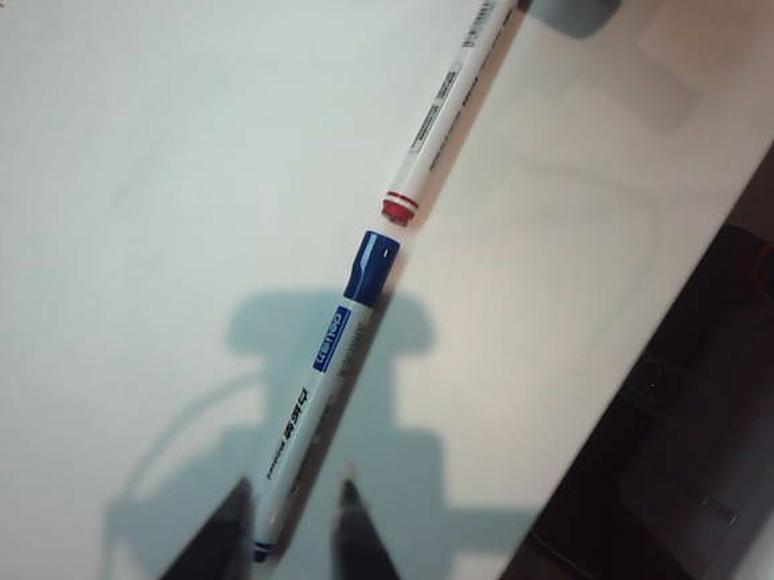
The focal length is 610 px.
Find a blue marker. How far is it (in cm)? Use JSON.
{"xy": [333, 364], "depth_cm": 24.7}
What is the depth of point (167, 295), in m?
0.276
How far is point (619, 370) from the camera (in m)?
0.248
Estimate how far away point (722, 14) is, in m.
0.265
